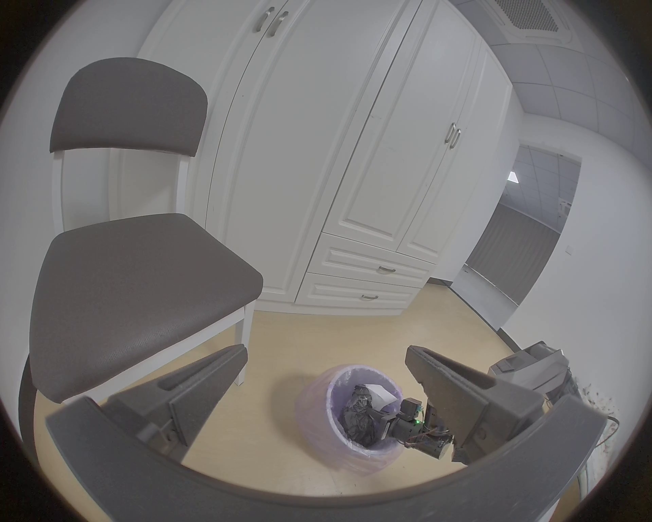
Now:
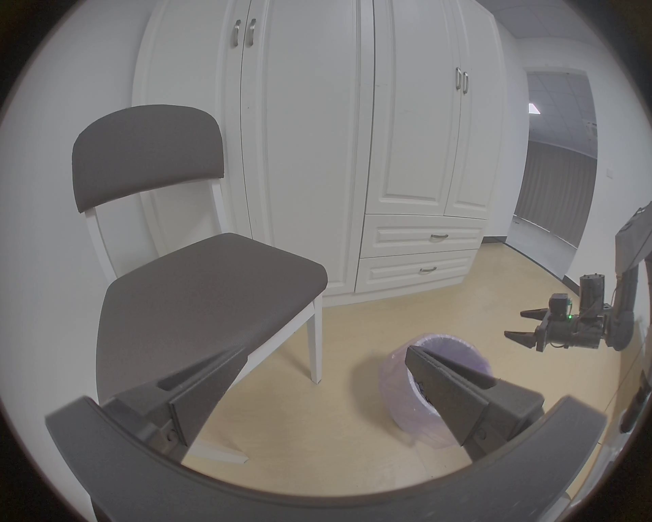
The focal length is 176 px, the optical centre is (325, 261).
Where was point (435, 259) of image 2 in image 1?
[379, 289]
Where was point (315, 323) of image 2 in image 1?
[243, 328]
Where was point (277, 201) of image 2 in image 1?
[240, 195]
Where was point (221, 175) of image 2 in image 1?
[193, 154]
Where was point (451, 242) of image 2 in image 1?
[396, 277]
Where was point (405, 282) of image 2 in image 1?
[346, 304]
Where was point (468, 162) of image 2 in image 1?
[432, 210]
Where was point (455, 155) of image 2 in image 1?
[421, 201]
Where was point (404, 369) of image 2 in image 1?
[322, 388]
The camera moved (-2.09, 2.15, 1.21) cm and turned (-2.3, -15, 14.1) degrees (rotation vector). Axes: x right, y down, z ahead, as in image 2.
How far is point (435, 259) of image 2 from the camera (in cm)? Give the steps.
In image 1: (379, 289)
Lens distortion: too large to triangulate
Depth ≈ 80.2 cm
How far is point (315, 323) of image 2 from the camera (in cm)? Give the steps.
In image 1: (243, 328)
Lens distortion: too large to triangulate
Depth ≈ 35.5 cm
